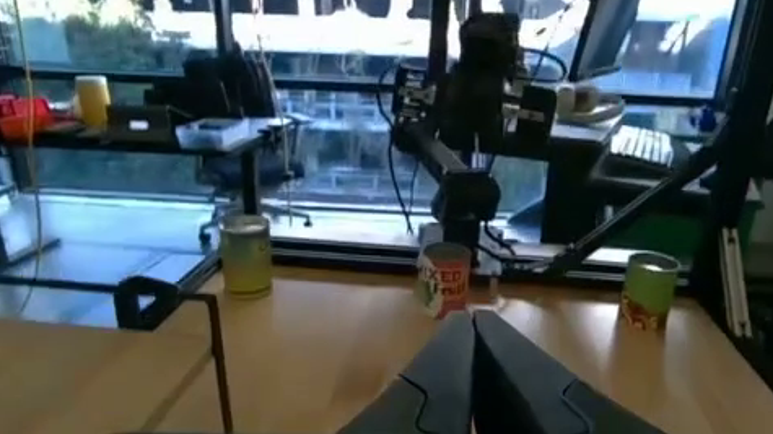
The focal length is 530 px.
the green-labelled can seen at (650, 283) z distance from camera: 0.669 m
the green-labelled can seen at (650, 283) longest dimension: 0.100 m
